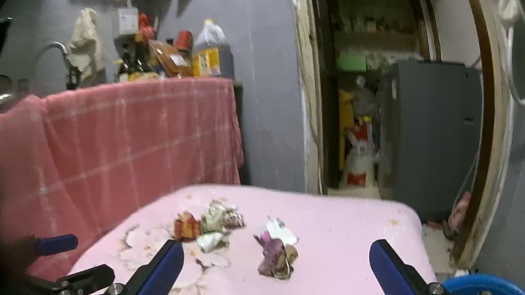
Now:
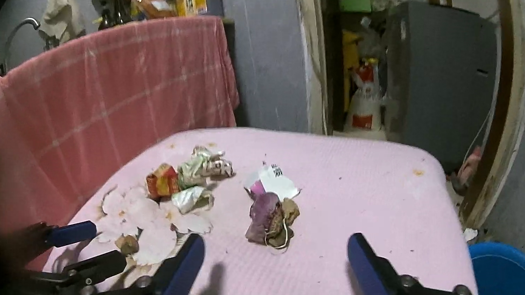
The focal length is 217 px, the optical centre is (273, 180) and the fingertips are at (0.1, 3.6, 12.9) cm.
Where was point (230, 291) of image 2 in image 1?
out of view
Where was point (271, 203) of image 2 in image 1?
[278, 245]
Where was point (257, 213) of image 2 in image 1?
[268, 252]
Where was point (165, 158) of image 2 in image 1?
[183, 207]
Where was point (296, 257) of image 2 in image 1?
[297, 285]
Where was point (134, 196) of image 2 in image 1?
[158, 235]
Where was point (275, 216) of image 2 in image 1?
[281, 255]
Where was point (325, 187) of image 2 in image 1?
[318, 236]
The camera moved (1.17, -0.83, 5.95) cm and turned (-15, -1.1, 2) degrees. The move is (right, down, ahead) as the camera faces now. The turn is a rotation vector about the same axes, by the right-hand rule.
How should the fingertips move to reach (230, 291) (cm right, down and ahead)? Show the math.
Match in image 1: out of view, so can't triangulate
Depth ≈ 12.0 cm
Right of the camera ≈ -2.6 cm
Down from the camera ≈ 6.9 cm
From the fingertips = (right, down, depth) − fingertips = (-2.6, 6.9, 12.0) − (0.1, 3.6, 12.9) = (-2.7, 3.3, -0.9) cm
Would closing now pinch that exact spot? no
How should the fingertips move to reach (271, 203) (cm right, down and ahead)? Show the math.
Match in image 1: (278, 245)
Lens distortion: too large to triangulate
Depth ≈ 15.4 cm
Right of the camera = (x − centre x) × depth / focal length = (271 − 273) × 15.4 / 217 = -0.1 cm
Down from the camera = (y − centre y) × depth / focal length = (203 − 180) × 15.4 / 217 = 1.6 cm
From the fingertips = (right, down, depth) − fingertips = (-0.1, 1.6, 15.4) − (0.1, 3.6, 12.9) = (-0.2, -2.0, 2.5) cm
Would closing now pinch that exact spot? no
